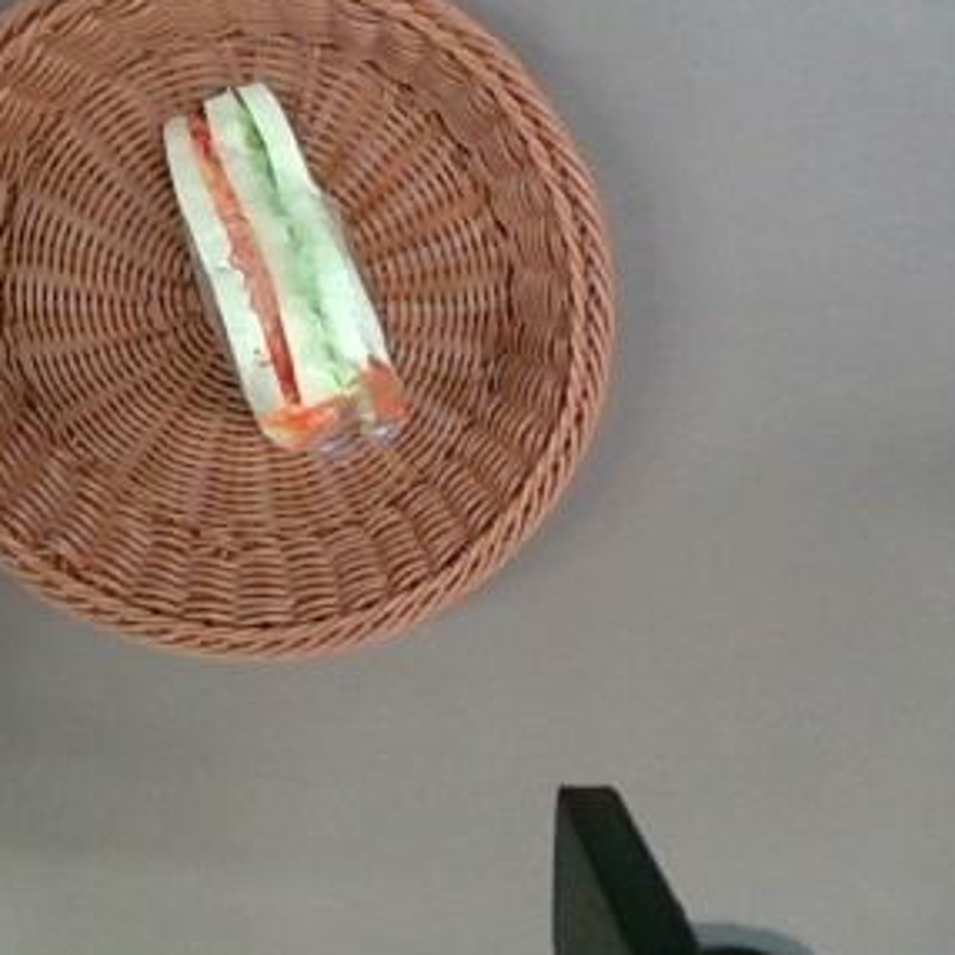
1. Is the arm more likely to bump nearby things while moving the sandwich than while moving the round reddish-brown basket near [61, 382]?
no
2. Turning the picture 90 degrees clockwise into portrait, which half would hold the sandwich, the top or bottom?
top
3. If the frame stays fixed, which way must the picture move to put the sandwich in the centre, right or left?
right
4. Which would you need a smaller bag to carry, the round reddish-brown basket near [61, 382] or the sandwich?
the sandwich
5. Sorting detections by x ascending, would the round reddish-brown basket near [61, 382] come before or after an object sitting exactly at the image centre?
before
